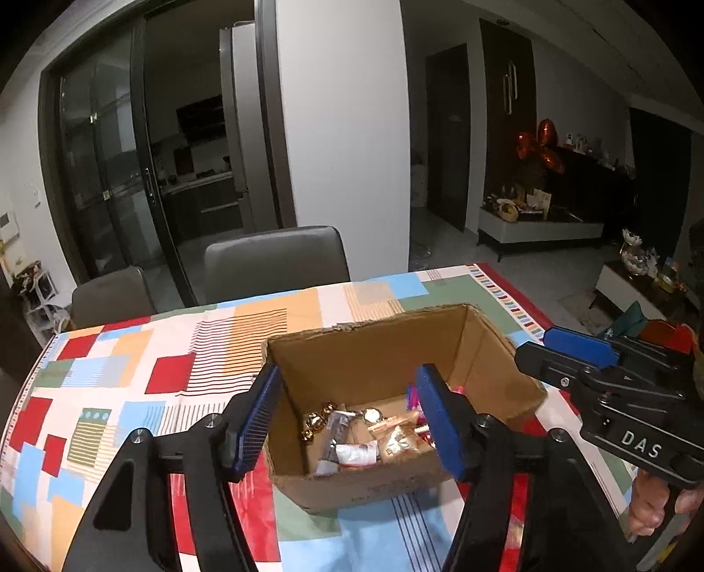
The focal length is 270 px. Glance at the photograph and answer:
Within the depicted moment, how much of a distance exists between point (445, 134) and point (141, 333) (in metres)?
3.248

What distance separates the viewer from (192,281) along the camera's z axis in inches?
86.38

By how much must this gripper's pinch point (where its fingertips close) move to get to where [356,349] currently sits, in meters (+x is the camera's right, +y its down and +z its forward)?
(0.008, 0.019, 0.158)

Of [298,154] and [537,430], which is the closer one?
[537,430]

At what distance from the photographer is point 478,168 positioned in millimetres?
2146

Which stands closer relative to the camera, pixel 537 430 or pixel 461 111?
pixel 537 430

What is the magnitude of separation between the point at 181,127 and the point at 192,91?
19.51 inches

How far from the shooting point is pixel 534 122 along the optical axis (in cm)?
174.1

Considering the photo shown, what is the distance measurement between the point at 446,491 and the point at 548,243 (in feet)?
9.815

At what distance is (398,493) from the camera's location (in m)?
0.230

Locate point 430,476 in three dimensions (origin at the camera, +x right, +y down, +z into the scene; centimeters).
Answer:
(7.6, 16.7, 20.6)

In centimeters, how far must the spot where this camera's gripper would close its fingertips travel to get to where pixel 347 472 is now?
8.0

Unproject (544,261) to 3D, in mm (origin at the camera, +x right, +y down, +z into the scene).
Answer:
(1927, -376, 2140)

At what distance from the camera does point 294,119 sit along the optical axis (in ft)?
3.285

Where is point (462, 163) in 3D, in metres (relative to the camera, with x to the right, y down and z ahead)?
(1.186, -1.425, 2.395)

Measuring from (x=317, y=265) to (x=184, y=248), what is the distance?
3061 millimetres

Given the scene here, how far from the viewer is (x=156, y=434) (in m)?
0.306

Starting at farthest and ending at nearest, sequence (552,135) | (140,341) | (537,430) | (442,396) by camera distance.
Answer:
(552,135) > (140,341) > (537,430) > (442,396)

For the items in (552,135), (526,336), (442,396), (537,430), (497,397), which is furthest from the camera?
(552,135)

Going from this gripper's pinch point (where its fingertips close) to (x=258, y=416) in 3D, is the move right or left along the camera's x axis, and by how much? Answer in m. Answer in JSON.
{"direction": "left", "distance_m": 0.033}

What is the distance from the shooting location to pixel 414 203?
133.68 inches

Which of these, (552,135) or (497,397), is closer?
(497,397)

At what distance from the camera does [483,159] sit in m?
2.021

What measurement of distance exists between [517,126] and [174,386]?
2917 mm

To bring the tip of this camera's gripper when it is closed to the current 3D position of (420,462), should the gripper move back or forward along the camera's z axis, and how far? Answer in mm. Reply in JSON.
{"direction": "forward", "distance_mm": 36}

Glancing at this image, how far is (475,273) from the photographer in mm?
631

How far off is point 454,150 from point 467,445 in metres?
3.121
